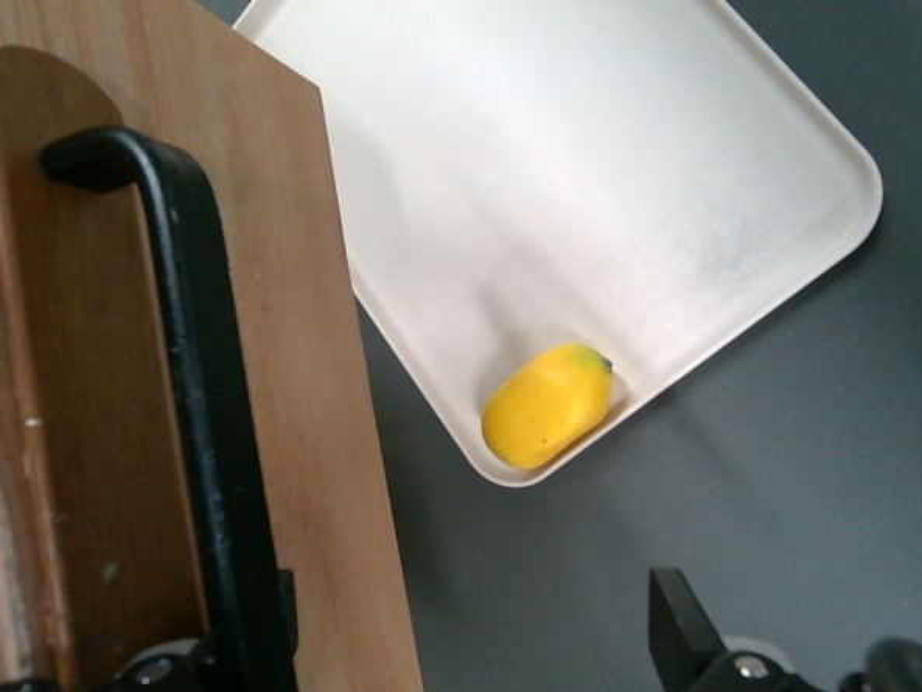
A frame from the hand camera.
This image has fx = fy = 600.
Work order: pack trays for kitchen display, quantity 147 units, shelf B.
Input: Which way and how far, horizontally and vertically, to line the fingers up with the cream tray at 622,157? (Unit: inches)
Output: Adjust 2.9 inches right and 5.9 inches up.
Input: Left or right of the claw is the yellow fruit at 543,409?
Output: right
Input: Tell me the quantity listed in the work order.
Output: The work order lists 147 units.
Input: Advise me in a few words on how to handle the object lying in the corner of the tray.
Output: Grip it gently around its middle.
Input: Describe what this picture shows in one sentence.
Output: A yellow, lemon-like fruit lies in the corner of an off-white tray on a dark grey surface, beside a wooden object with a black handle.
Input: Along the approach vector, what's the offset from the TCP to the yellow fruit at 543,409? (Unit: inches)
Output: 6.4 inches ahead.
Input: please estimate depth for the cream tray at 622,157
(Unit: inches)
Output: 13.2 inches.
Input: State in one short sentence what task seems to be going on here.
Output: A robot or hand-held gripper seems to be picking up or placing a yellow fruit on a tray.
